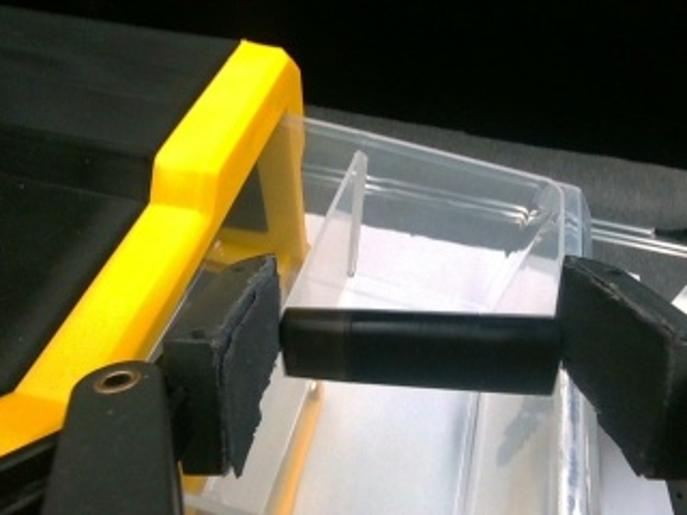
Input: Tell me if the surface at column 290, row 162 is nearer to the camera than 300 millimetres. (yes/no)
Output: Yes
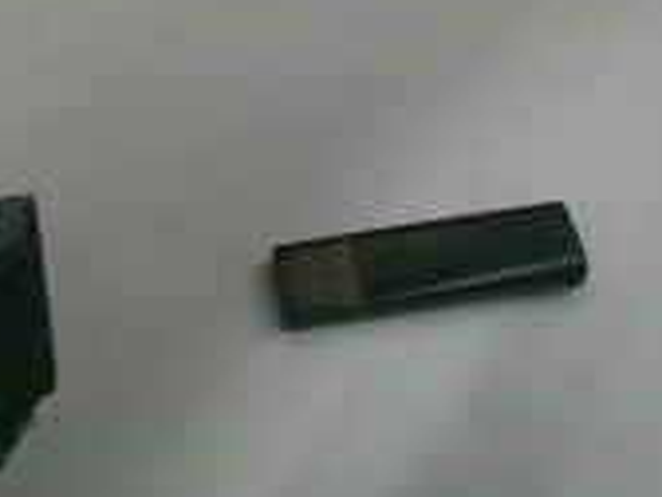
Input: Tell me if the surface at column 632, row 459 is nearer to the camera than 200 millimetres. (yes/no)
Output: Yes
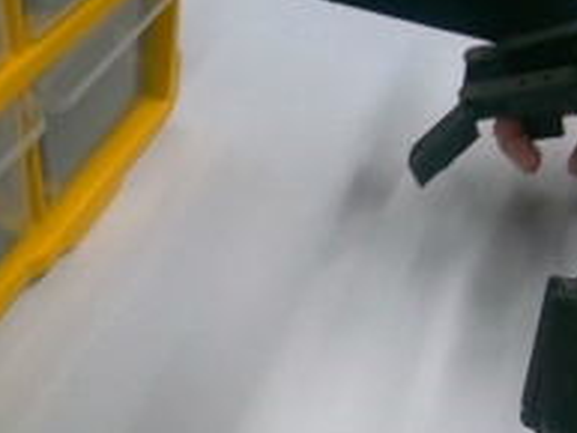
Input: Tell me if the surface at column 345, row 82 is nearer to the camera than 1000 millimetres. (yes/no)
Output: Yes
